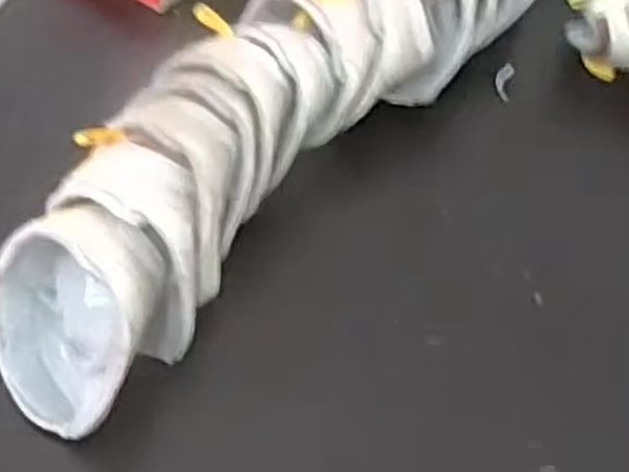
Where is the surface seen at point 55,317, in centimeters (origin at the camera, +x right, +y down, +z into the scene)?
(-13.5, 4.2, 42.8)

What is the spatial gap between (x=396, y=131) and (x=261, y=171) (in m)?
0.181

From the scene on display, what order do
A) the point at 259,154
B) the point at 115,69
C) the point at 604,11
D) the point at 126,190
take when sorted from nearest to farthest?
1. the point at 126,190
2. the point at 259,154
3. the point at 604,11
4. the point at 115,69

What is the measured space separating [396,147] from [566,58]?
0.457ft

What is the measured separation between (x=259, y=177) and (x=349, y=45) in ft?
0.343

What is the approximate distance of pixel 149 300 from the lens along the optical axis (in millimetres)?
400

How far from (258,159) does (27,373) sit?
0.160m

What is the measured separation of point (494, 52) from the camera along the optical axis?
24.34 inches

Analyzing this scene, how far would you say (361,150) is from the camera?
1.962 ft

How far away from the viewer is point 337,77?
48.8cm

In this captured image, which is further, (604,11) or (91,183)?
(604,11)

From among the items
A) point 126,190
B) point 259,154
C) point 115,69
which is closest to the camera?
point 126,190

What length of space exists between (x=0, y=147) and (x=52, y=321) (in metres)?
0.198

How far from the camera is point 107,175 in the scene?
39.4 centimetres

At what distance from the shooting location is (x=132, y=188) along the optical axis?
385 mm

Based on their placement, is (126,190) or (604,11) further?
(604,11)

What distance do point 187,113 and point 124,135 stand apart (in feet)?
0.116

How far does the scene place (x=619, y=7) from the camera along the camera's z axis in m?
0.546

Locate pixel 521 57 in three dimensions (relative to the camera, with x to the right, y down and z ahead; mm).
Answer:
(151, -132, 614)

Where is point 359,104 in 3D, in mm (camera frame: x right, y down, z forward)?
(26, -80, 498)

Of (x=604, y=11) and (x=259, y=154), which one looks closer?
(x=259, y=154)

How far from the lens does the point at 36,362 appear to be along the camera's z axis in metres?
0.421

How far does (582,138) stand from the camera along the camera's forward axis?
23.80 inches
